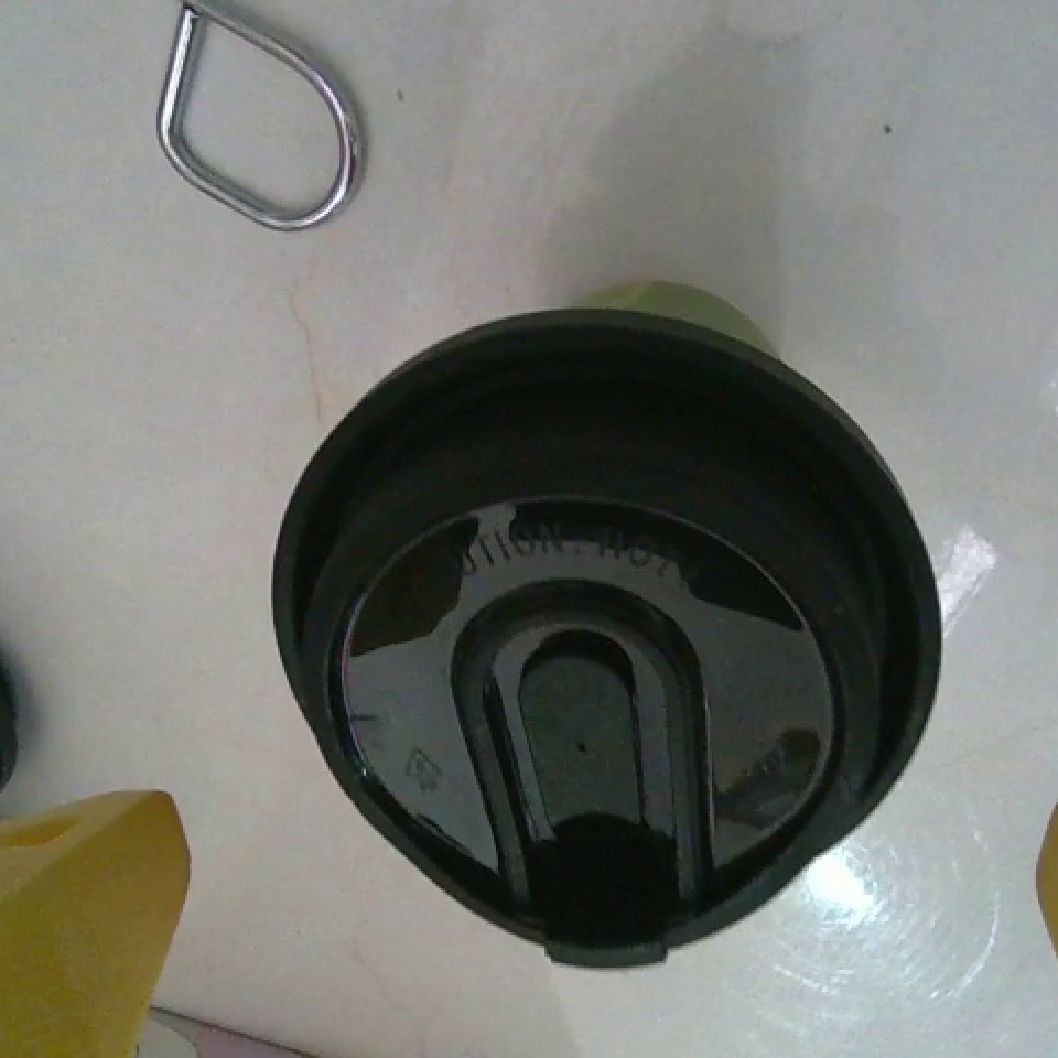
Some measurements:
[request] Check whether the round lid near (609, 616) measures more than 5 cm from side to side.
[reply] yep
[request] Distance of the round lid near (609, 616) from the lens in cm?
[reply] ~9.5 cm
